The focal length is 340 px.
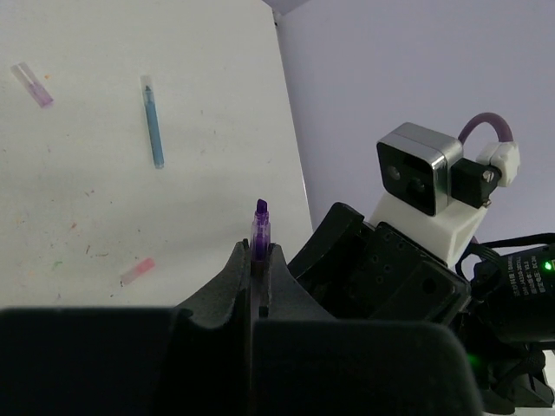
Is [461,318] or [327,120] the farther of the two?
[327,120]

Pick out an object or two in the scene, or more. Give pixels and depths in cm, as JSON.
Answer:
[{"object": "blue pen", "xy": [153, 132], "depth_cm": 42.6}, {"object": "pinkish cap", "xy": [137, 271], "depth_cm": 38.4}]

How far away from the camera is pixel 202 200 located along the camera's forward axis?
487mm

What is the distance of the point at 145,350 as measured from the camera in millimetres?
31

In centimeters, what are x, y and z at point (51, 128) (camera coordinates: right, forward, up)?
(-22.1, 33.0, 8.0)

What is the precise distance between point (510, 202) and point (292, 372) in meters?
0.72

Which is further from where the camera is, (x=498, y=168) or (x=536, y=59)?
(x=536, y=59)

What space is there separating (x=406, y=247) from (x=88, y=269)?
305 millimetres

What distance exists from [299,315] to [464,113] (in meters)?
0.69

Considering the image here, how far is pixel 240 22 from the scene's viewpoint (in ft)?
2.12

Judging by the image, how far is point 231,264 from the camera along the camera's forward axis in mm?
112

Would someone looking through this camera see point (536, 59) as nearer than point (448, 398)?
No

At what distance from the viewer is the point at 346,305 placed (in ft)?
0.67

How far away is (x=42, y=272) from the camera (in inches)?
12.00

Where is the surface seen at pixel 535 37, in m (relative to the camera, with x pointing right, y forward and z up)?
(0.443, 0.575, 0.295)

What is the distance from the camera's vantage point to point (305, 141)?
0.81 m

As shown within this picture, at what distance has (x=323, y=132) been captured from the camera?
789 millimetres

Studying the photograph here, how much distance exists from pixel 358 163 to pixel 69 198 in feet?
1.89
